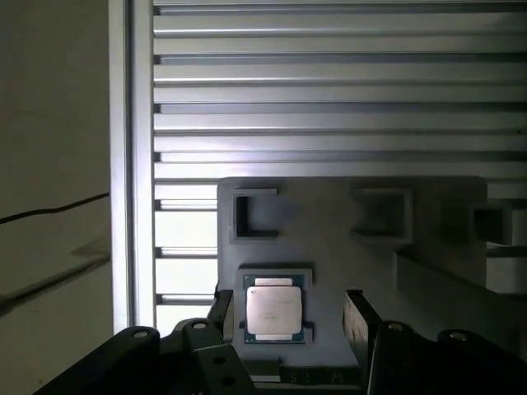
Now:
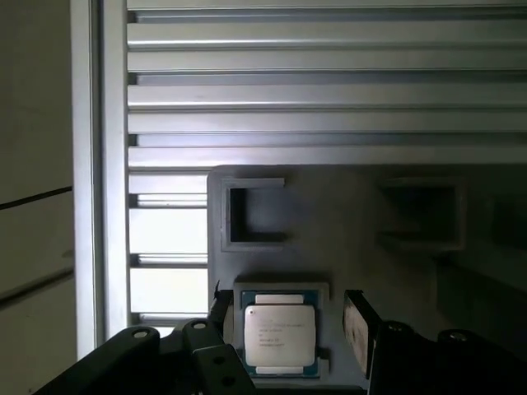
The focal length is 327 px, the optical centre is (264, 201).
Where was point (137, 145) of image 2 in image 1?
[161, 160]
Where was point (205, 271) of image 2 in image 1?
[215, 260]
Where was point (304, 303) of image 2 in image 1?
[292, 285]
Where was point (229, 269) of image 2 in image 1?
[234, 259]
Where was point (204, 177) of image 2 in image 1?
[215, 186]
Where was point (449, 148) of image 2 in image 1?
[407, 163]
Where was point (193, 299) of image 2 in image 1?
[205, 283]
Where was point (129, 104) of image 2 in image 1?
[155, 128]
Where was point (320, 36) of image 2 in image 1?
[306, 75]
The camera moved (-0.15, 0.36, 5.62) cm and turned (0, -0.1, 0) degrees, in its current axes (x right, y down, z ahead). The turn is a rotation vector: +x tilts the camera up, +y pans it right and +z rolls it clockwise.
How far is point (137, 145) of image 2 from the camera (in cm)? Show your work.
In image 1: (161, 160)
Lens distortion: small
Corrected for the turn = (161, 160) rotated by (0, 0.1, 0) degrees = (162, 160)
Shift in x = 162 − 137 = 25 px
Pixels from centre = 162 − 264 = -102 px
Depth = (focal length × move right − pixels from centre × move ahead) ÷ shift = (327 × (-0.15) − (-102) × 5.62) ÷ 25 = (-49.05 − (-573.24)) ÷ 25 = 524.19 ÷ 25 = 21.0 cm
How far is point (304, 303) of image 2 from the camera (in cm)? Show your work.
In image 1: (292, 285)
Lens distortion: small
Corrected for the turn = (292, 285) rotated by (0, 0.1, 0) degrees = (293, 285)
Shift in y = 285 − 303 = -18 px
Pixels from centre = 285 − 201 = 84 px
Depth = (focal length × move down − pixels from centre × move ahead) ÷ shift = (327 × 0.36 − 84 × 5.62) ÷ (-18) = (117.72 − 472.08) ÷ (-18) = -354.36 ÷ (-18) = 19.7 cm
